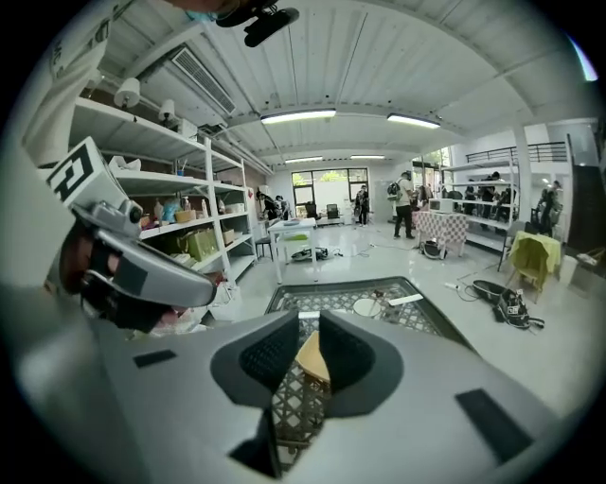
Operator: How far off is pixel (256, 153) from whoever took this picture? [meters] Just the number.
Robot: 3.98
Operator: How far off is pixel (307, 273) from whoever took this picture? [meters] Just the number.
Robot: 2.16
Operator: How far off is the tan rectangular container located at (311, 358) from whoever took this picture? [meters] Just the number.
Robot: 0.30
Operator: How far off is pixel (224, 135) from whoever took this picture? [meters] Just the number.
Robot: 2.17
Operator: How far off is pixel (184, 284) from whoever took this picture? [meters] Just the number.
Robot: 0.08
Operator: How far off is pixel (399, 267) from whoever took this picture? [meters] Just the number.
Robot: 1.96
Operator: Range to pixel (227, 278)? [meters] Just the number.
Robot: 1.63
